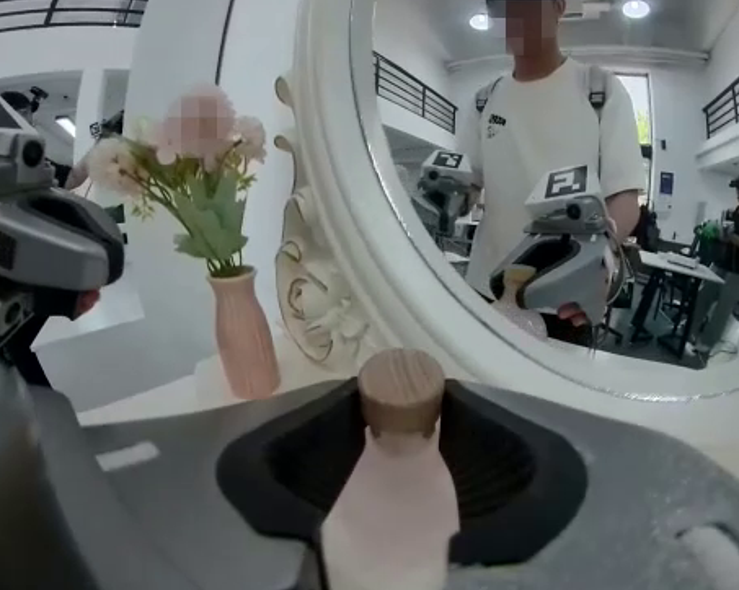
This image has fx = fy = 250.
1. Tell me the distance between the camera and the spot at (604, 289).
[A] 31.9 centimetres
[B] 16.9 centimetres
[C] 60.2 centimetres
[B] 16.9 centimetres
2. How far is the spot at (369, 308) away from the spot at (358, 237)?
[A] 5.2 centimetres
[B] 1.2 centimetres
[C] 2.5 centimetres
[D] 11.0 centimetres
[A] 5.2 centimetres
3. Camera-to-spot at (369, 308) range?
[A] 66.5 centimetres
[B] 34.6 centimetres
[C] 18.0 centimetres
[C] 18.0 centimetres
